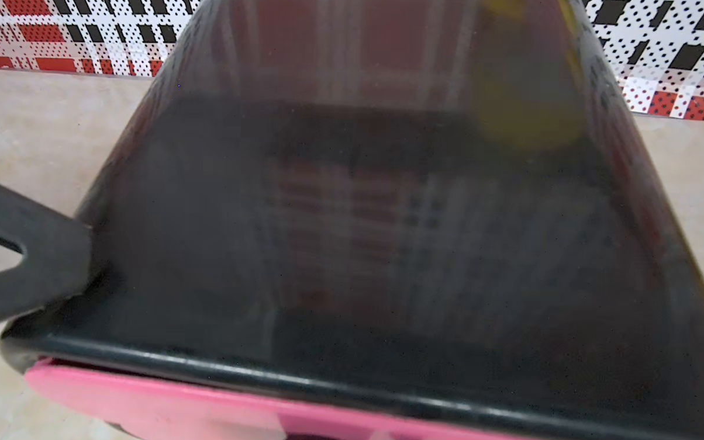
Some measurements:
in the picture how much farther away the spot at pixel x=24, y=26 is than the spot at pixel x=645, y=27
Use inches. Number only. 2.7
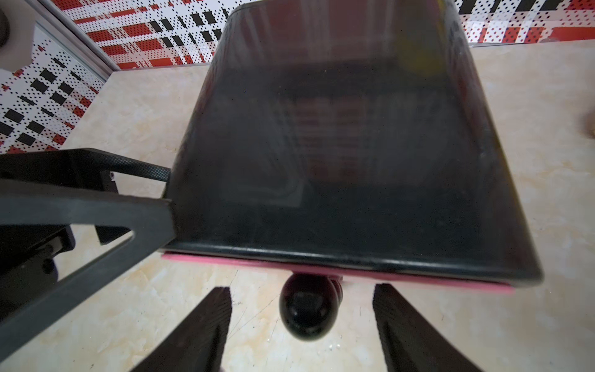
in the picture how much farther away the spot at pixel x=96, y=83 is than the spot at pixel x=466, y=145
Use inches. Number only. 17.9
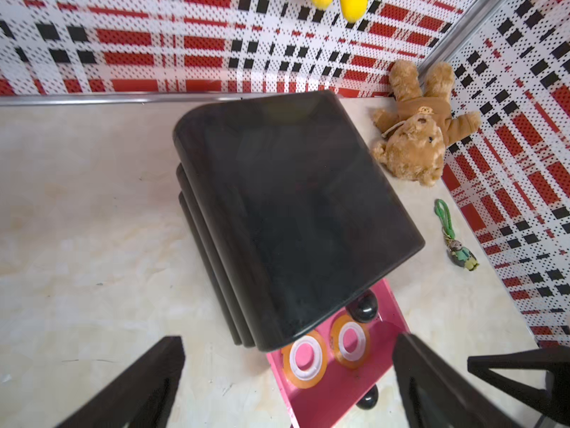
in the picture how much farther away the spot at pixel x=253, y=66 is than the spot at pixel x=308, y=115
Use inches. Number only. 9.4
